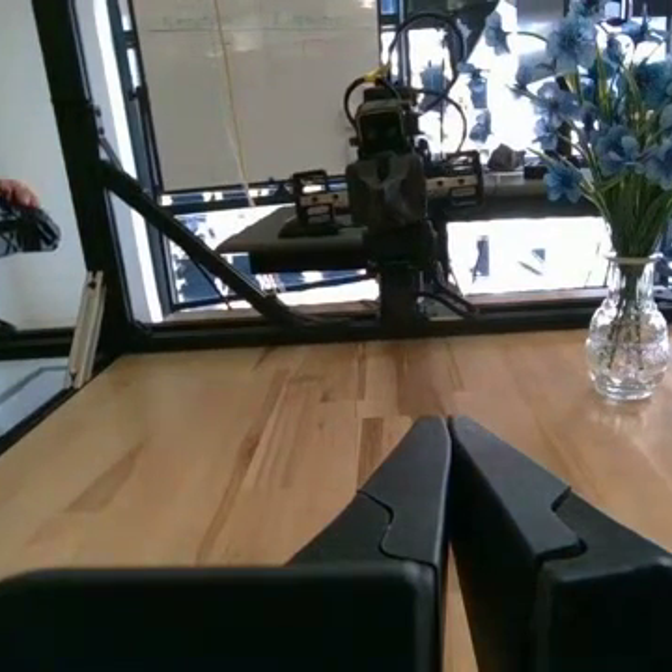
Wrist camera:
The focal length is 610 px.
the blue flower at (671,167) horizontal side vs hand: Right.
Fingers up or down in cam image for the blue flower at (671,167): Up.
remaining TCP advance to the blue flower at (671,167): 34.9cm.
